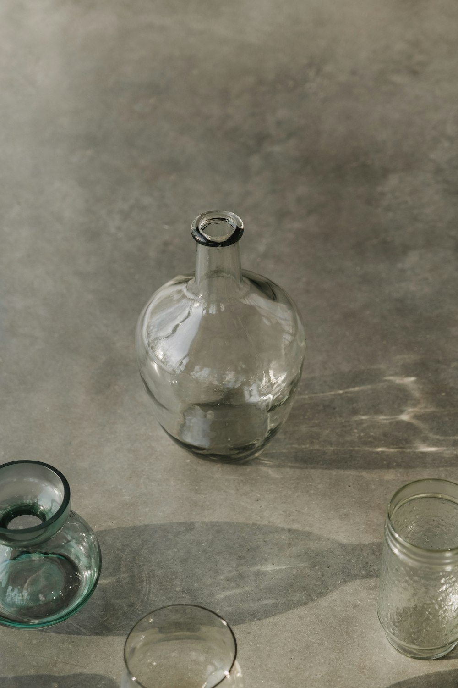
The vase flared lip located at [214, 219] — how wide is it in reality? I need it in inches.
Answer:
1.5 in
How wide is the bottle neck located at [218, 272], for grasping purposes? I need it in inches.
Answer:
1.3 in
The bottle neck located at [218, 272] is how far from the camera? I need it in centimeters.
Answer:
90.8 cm
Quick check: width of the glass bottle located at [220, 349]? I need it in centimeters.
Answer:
12.4 cm
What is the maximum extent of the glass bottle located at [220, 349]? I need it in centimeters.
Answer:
18.7 cm
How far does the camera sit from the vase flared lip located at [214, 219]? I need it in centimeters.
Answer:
89.6 cm
